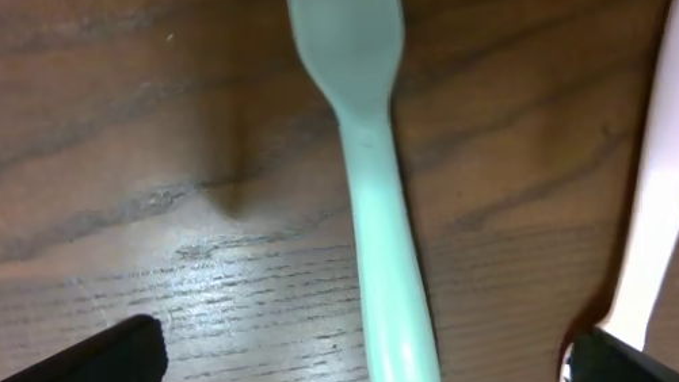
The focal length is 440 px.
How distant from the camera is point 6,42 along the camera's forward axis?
4.35 inches

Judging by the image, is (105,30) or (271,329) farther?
(271,329)

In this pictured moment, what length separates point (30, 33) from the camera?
0.11 metres

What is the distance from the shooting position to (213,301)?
13.5 centimetres

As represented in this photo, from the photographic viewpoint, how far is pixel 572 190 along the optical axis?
12.4cm

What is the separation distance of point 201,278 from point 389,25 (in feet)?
0.29

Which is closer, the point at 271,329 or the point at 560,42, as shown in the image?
the point at 560,42

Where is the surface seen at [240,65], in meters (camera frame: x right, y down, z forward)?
(-0.025, -0.032, 0.112)

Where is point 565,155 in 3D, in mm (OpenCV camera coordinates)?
(64, -10, 121)

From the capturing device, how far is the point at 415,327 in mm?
128

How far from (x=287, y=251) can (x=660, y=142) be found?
10.8cm

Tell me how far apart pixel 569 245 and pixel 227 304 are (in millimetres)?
106

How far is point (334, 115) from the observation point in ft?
0.38

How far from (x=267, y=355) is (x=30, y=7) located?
0.11 metres

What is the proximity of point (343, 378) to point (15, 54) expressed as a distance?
129 millimetres

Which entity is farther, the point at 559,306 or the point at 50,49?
the point at 559,306

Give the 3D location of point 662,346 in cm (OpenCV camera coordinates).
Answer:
(11.0, 5.3, 14.3)

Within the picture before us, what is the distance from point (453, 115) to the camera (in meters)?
0.12

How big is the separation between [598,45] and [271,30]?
0.277ft

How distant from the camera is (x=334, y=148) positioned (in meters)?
0.12

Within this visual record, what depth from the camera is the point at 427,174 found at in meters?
0.12
